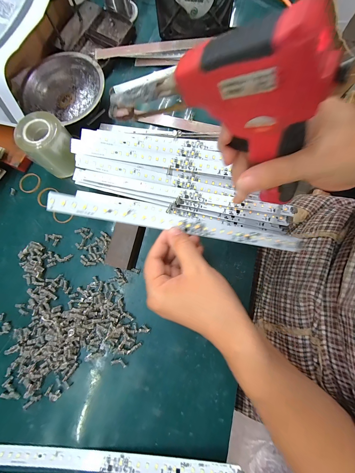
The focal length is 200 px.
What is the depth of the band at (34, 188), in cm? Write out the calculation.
Edge pixels: (18, 183), (40, 183)
Actual size ≈ 3.4 cm
Size in the image = 40 - 18 = 22 px
Depth = focal length * actual size / size in the image = 200 * 3.4 / 22 = 30.9 cm
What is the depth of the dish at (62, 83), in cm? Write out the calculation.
Edge pixels: (21, 88), (104, 88)
Actual size ≈ 13.0 cm
Size in the image = 104 - 21 = 83 px
Depth = focal length * actual size / size in the image = 200 * 13.0 / 83 = 31.3 cm
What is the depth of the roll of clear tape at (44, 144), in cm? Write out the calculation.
Edge pixels: (22, 118), (73, 174)
Actual size ≈ 10.5 cm
Size in the image = sqrt((73 - 22)^2 + (174 - 118)^2) = 76 px
Depth = focal length * actual size / size in the image = 200 * 10.5 / 76 = 27.6 cm
